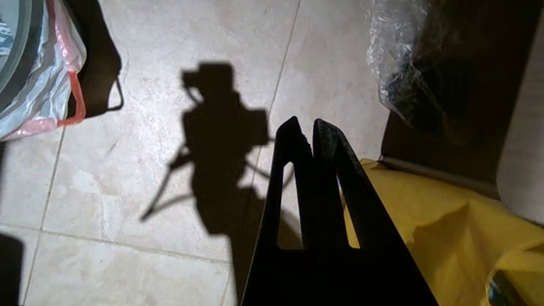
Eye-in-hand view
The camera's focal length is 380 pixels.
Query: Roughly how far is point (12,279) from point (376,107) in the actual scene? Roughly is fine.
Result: 26 in
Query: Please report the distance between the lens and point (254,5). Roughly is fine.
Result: 24 in
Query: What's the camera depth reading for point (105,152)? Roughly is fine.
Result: 24 in
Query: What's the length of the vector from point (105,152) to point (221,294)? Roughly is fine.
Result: 12 in
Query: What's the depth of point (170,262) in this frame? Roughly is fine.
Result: 25 in
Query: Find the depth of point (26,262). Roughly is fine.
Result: 23 in
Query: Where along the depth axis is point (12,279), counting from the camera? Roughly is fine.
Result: 23 in
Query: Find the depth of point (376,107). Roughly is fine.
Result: 27 in
